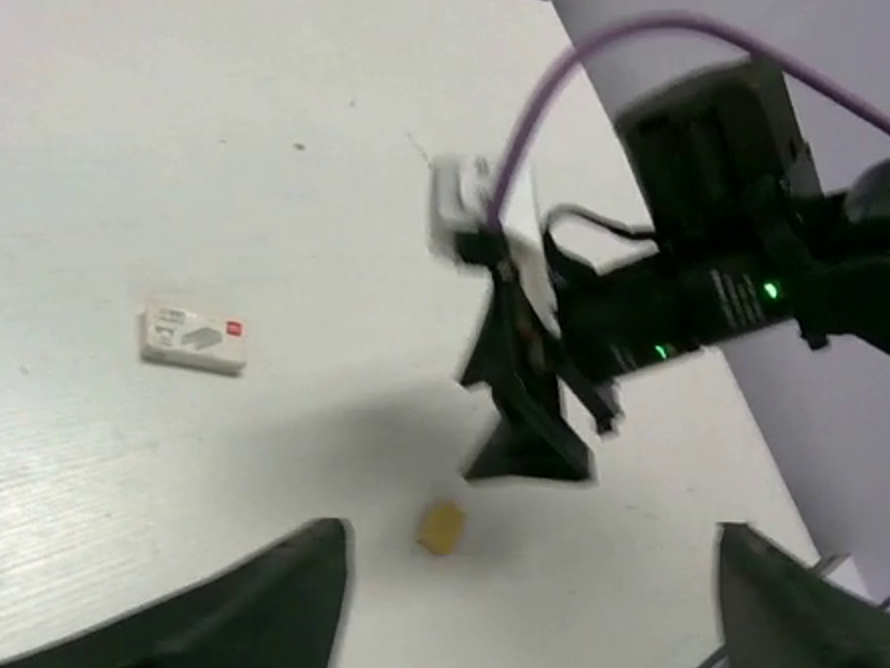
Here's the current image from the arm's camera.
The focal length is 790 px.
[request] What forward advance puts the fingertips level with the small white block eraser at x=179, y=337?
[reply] 245 mm
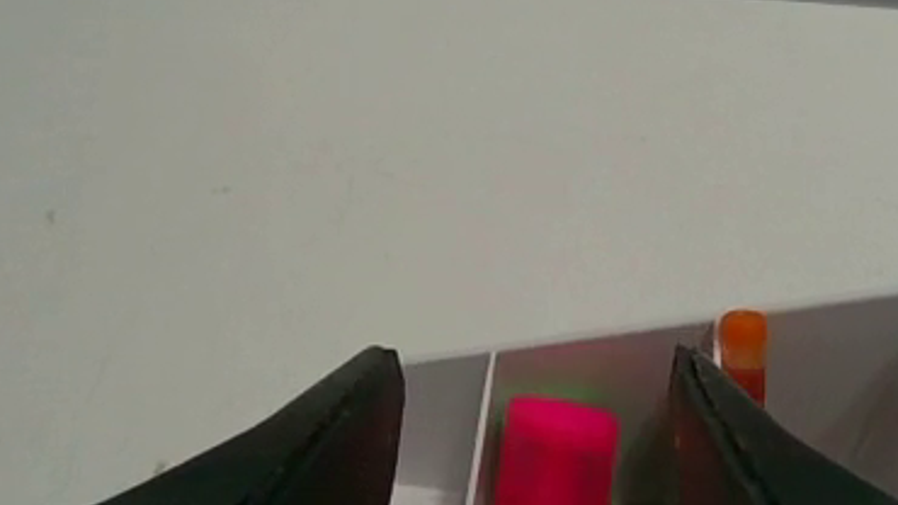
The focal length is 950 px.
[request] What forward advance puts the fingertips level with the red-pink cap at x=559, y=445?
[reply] 22 mm
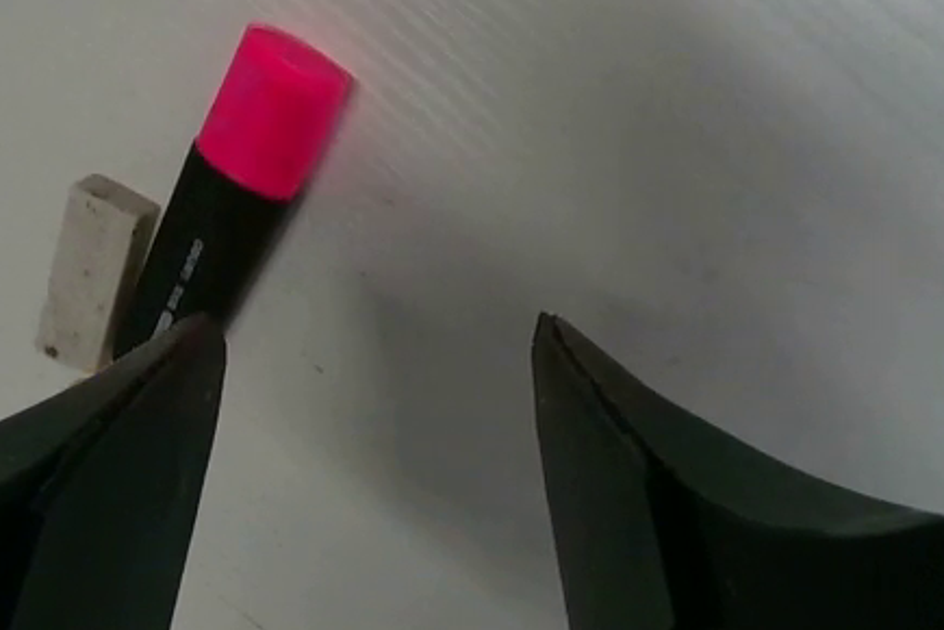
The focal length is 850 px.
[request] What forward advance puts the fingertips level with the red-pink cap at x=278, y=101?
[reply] 61 mm
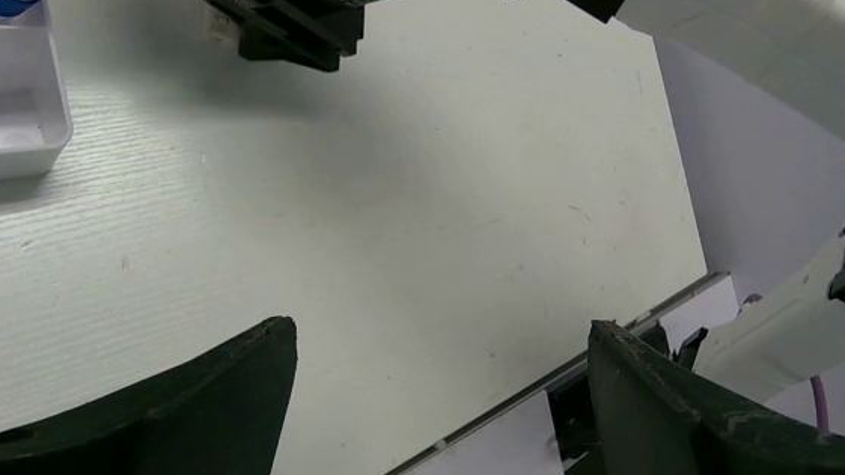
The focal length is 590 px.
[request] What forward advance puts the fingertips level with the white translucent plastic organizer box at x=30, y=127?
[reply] 180 mm
